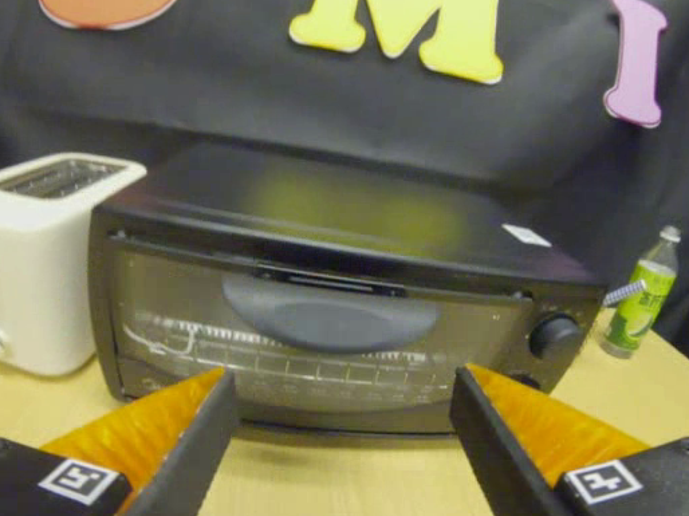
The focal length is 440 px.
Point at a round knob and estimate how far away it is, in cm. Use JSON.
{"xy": [554, 335], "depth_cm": 22.4}
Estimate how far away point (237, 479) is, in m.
0.229
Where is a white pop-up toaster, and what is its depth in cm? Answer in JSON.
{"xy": [28, 256], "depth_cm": 22.9}
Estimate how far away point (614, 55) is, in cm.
68.4
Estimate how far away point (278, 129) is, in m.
0.640
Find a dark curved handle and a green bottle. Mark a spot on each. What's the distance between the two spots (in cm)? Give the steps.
Dark curved handle: pixel (329, 314), depth ≈ 21.5 cm
Green bottle: pixel (648, 302), depth ≈ 45.4 cm
Difference in the image plane ≈ 39.3 cm
Depth difference = 45.4 - 21.5 = 23.9 cm
Distance = sqrt(difference in the image plane^2 + depth difference^2) = sqrt(39.3^2 + 23.9^2) = 46.0 cm
